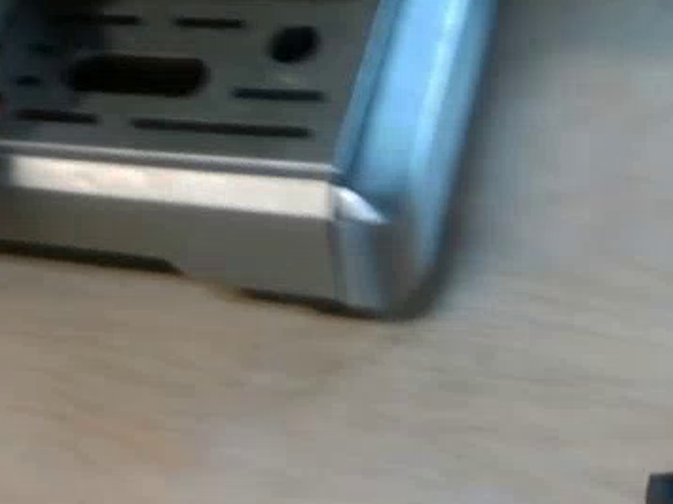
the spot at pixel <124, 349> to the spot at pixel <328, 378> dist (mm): 79
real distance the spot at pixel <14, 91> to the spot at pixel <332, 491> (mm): 187
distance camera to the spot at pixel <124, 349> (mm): 418
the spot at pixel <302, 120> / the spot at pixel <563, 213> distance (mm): 101
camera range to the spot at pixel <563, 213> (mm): 415
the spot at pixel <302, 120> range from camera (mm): 387
